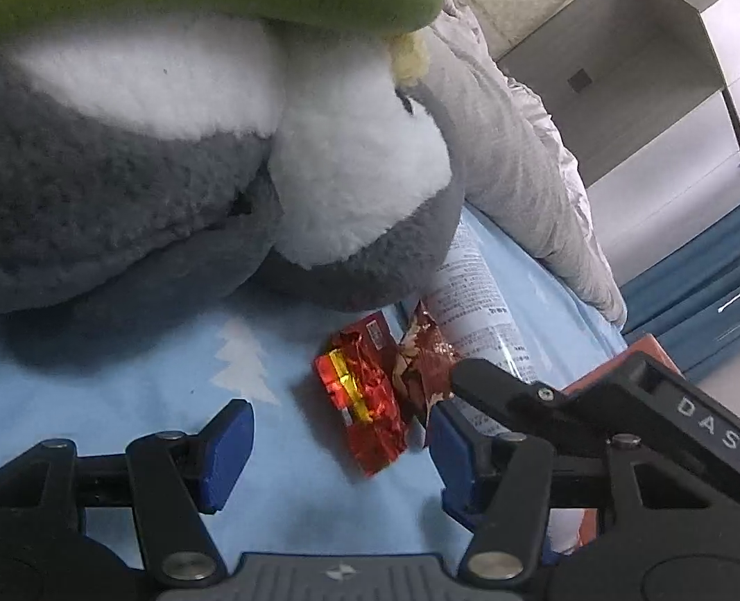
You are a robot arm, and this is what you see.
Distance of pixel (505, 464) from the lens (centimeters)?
Around 10.3 cm.
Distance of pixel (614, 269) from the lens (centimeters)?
Around 222.1 cm.
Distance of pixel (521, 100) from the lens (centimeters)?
Around 114.2 cm.
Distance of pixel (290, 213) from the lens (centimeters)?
Around 16.7 cm.
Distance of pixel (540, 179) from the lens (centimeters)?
Around 54.2 cm.
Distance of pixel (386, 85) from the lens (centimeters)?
Around 17.6 cm.
